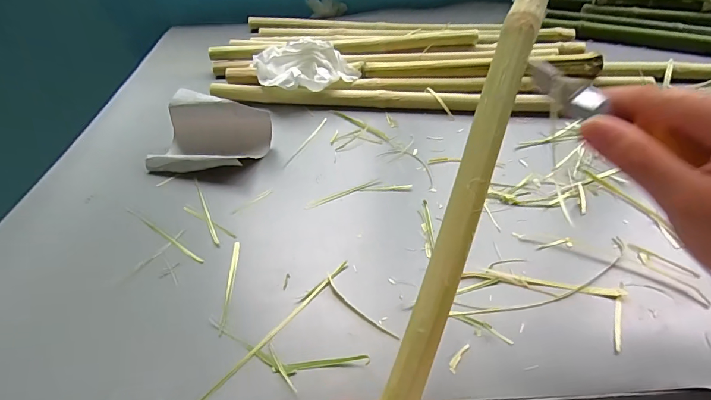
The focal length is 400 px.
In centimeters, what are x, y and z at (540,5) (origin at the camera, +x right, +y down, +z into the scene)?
(10.2, -10.7, 22.1)

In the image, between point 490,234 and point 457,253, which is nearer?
point 457,253

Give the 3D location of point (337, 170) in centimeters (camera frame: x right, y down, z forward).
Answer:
(-1.9, -3.1, 42.6)

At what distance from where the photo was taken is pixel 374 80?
1.712 ft

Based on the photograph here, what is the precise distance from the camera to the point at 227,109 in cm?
43.0

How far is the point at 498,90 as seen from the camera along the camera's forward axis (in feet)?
0.708

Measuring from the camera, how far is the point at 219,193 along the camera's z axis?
0.405 meters

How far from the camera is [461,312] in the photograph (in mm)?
299

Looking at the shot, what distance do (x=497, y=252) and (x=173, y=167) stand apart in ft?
1.094

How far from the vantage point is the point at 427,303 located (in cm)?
20.2

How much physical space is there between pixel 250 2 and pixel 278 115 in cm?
37.7

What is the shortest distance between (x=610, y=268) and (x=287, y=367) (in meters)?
0.264

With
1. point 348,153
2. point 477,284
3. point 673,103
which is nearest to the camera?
point 673,103

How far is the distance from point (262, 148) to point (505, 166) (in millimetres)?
264

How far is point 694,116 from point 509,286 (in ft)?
0.548

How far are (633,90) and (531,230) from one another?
16.3cm

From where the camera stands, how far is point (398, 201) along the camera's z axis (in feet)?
1.272

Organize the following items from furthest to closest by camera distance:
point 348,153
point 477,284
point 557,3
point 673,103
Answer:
1. point 557,3
2. point 348,153
3. point 477,284
4. point 673,103

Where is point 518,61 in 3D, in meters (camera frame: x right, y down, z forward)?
(0.088, -0.075, 0.217)

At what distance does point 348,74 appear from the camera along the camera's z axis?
1.717 ft

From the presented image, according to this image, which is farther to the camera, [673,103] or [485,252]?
[485,252]

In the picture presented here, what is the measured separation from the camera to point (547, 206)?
14.65 inches

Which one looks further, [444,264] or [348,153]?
[348,153]
